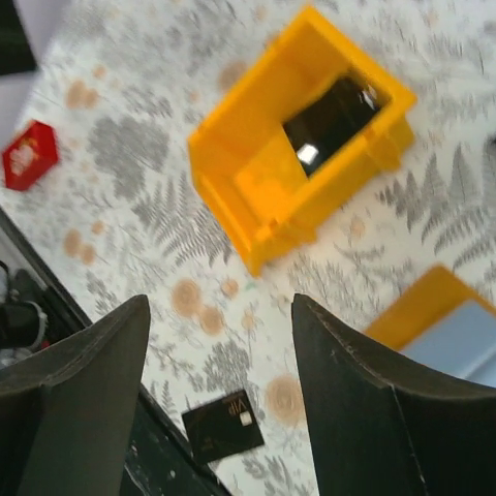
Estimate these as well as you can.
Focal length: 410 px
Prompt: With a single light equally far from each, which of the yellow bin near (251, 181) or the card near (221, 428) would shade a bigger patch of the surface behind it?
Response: The yellow bin

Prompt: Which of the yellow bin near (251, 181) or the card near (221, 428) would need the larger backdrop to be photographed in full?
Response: The yellow bin

